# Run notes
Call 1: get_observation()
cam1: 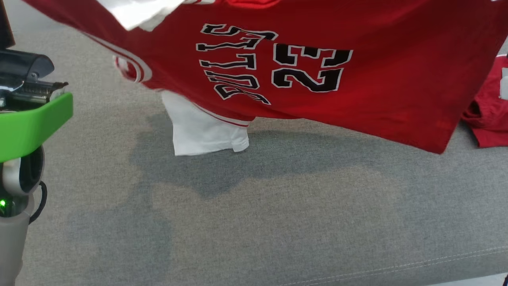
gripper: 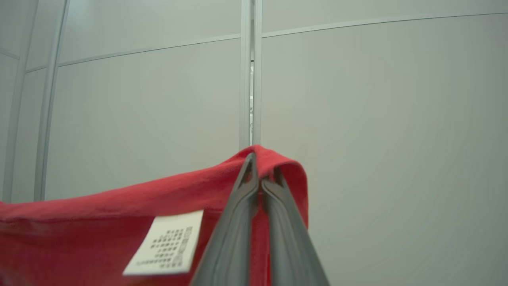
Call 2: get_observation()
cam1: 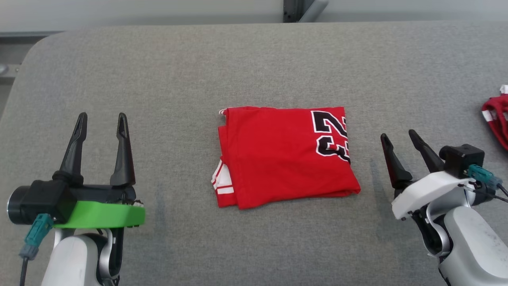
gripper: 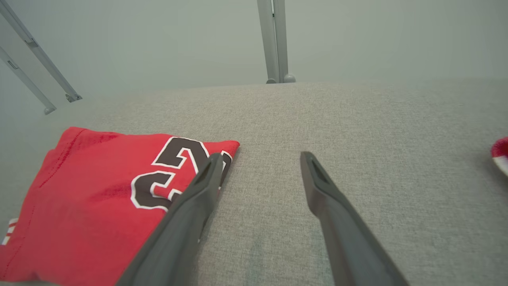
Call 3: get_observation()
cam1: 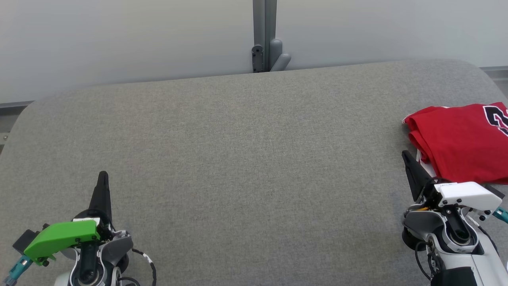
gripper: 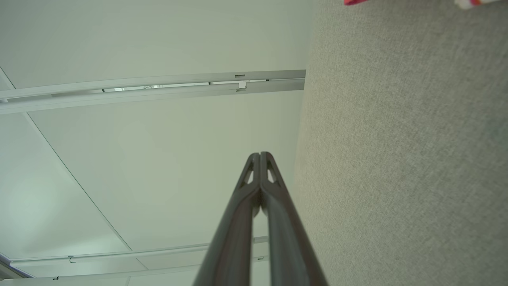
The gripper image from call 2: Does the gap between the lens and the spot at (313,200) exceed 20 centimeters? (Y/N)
N.

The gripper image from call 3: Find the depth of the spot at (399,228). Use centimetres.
16.3

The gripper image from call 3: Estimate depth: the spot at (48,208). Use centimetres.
88.0

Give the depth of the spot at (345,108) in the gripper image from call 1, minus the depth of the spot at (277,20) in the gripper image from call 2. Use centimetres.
11.2

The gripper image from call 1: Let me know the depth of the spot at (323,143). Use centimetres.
66.2

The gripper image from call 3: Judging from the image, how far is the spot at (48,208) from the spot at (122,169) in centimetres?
47.9

